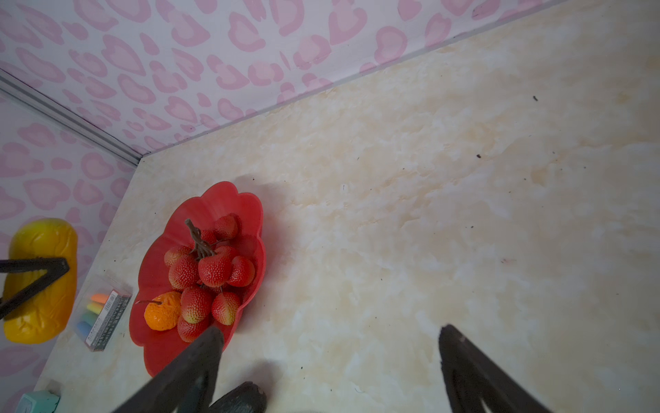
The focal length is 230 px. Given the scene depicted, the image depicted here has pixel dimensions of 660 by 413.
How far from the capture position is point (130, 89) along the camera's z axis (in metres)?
0.523

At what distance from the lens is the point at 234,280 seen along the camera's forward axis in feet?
1.036

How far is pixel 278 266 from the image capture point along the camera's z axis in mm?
332

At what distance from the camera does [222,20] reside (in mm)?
394

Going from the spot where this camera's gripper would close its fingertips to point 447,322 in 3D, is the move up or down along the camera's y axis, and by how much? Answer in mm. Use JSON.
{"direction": "down", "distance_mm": 55}

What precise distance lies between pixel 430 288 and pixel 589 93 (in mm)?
269

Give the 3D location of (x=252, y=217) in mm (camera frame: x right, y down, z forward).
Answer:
(-114, 15, 350)

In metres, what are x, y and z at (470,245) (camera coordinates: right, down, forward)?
(0.150, 0.038, 0.244)

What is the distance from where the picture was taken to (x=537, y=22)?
0.317 m

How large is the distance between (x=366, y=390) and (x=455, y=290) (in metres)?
0.129

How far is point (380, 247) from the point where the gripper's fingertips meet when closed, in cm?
19.9

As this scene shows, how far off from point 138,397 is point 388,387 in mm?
229

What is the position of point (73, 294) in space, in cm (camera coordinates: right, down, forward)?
(-28.4, 9.1, 25.8)

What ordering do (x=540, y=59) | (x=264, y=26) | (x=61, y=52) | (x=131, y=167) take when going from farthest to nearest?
(x=131, y=167) > (x=61, y=52) > (x=264, y=26) > (x=540, y=59)

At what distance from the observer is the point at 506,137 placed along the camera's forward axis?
27.3cm

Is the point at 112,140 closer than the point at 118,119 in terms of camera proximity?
No

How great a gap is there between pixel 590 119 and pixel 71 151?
1021 mm

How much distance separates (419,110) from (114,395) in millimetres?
625

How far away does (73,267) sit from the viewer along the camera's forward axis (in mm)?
253

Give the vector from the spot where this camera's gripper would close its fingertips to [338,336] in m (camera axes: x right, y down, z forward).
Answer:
(0.013, 0.087, 0.167)

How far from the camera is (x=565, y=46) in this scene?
0.288 metres

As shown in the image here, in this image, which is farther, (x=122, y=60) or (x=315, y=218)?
(x=122, y=60)

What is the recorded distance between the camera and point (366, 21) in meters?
0.382

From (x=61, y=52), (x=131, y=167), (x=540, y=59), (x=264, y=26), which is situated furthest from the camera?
(x=131, y=167)

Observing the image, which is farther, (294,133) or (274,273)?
(294,133)

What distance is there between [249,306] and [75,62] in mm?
600

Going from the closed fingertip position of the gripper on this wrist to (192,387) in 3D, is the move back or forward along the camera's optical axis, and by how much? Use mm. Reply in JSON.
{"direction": "back", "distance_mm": 19}
